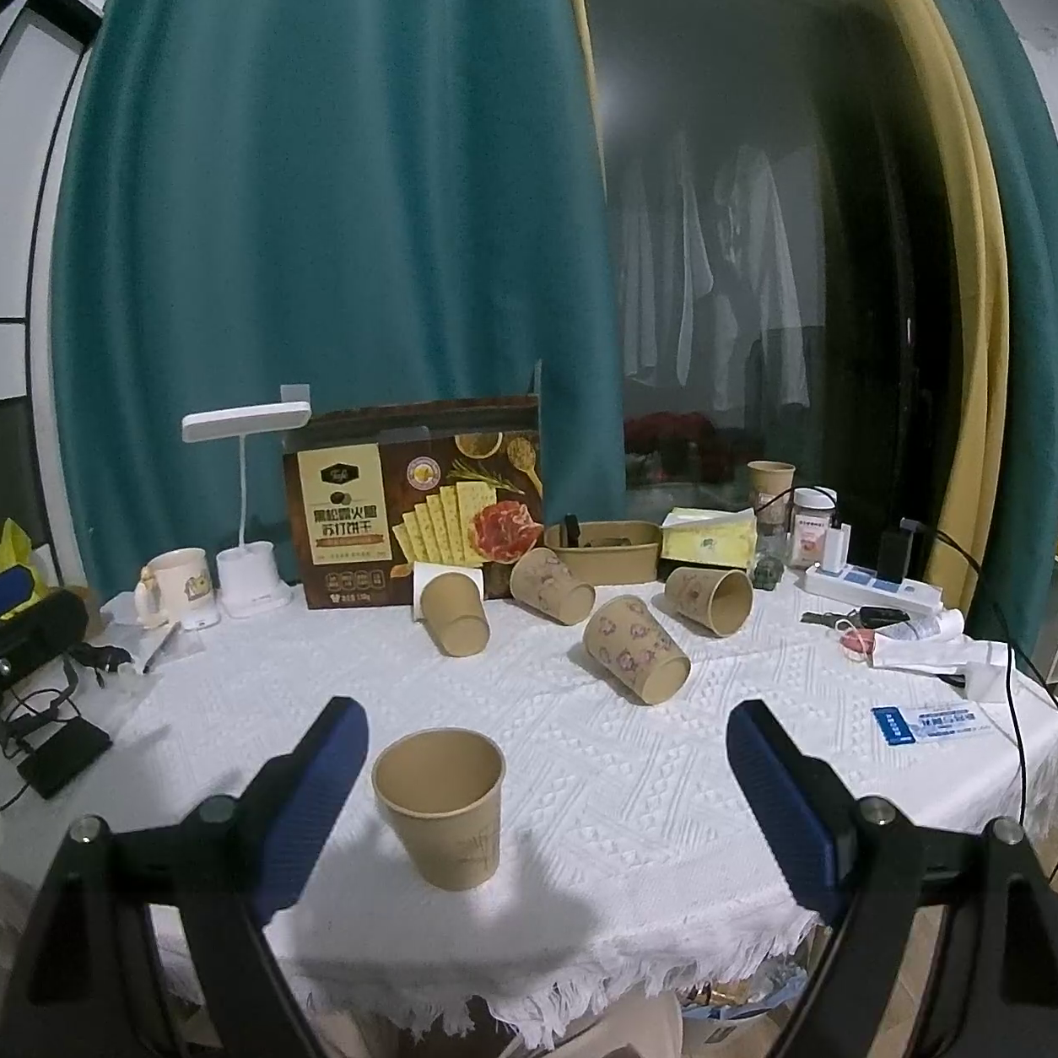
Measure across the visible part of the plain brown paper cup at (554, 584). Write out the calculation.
Real span ≈ 6.1 cm
Edges: (540, 611), (565, 565)
Span in the image = √((565 − 540)² + (611 − 565)²) = 52 px
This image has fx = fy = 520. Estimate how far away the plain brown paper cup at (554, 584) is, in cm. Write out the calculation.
Depth = focal length × real span / span in the image = 520 × 6.1 / 52 = 61.0 cm
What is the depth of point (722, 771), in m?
0.352
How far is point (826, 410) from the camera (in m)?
1.179
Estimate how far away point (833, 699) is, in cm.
41.0
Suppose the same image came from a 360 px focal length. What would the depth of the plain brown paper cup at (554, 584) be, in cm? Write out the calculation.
Depth = focal length × real span / span in the image = 360 × 6.1 / 52 = 42.2 cm
